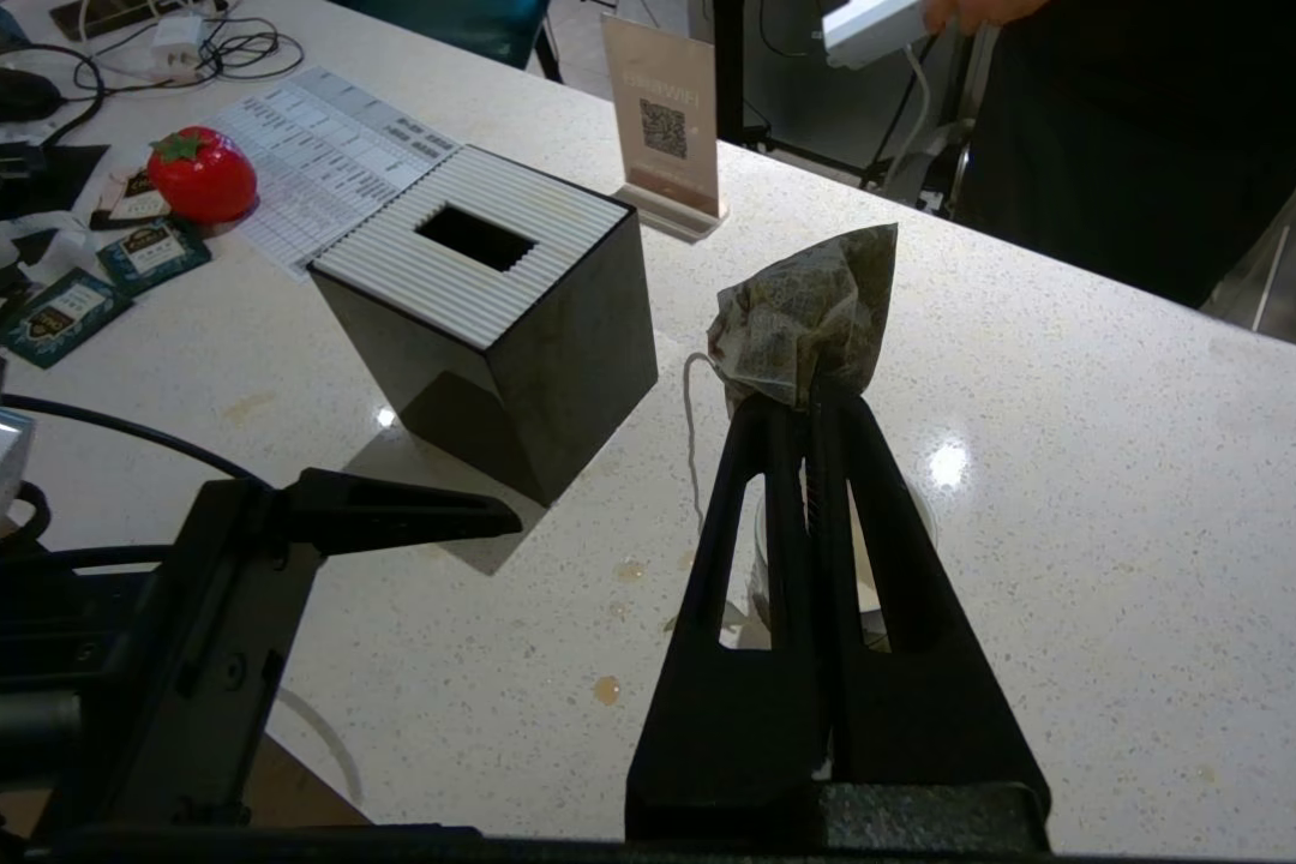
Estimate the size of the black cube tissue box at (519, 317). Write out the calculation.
Real span ≈ 19.4 cm
Endpoints: (416, 182), (609, 435)
Apparent span = √((609 − 416)² + (435 − 182)²) = 318 px
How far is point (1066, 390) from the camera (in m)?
0.543
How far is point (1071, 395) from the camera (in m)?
0.542
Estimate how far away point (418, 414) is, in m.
0.502
